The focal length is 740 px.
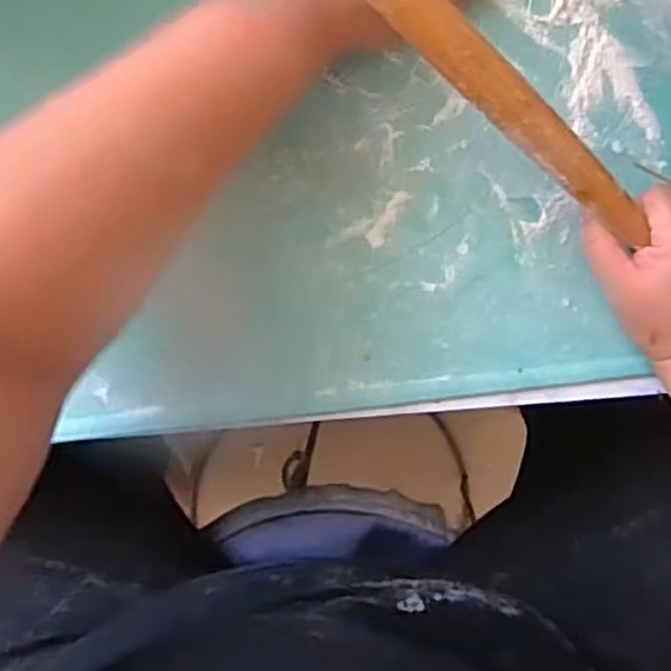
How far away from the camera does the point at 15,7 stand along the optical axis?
399 millimetres

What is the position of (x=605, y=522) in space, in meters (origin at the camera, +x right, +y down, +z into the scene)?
(0.182, 0.122, 0.486)

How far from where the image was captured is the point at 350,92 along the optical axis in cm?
39.8

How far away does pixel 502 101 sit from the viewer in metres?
0.314

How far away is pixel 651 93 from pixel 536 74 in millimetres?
71

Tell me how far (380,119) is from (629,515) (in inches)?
12.00

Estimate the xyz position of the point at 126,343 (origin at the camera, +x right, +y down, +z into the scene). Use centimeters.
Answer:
(-10.4, 0.0, 41.9)

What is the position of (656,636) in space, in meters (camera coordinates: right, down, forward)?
(0.192, 0.176, 0.436)

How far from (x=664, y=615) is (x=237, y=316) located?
0.308 metres

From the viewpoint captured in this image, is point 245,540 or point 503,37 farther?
point 245,540

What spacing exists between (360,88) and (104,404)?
0.212 metres

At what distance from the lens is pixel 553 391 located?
415 millimetres

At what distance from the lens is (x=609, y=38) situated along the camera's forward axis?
0.389 meters

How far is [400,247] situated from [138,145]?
0.160 m

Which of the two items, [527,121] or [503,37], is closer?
[527,121]

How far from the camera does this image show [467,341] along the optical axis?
0.416 metres

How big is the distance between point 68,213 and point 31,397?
6.5 cm

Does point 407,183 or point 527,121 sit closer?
point 527,121

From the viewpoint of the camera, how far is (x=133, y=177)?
0.978 ft

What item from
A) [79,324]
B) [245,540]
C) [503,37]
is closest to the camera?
[79,324]

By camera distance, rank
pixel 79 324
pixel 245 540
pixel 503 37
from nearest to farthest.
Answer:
pixel 79 324 < pixel 503 37 < pixel 245 540

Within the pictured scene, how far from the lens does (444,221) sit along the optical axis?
405mm

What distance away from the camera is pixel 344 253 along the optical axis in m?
0.410
